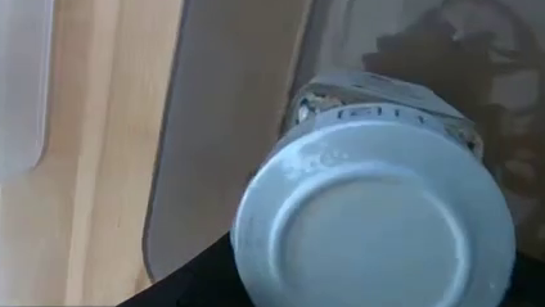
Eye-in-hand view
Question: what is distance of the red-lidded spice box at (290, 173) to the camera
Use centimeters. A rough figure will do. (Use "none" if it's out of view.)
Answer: none

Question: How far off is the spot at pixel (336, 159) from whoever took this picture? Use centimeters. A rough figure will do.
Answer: 7

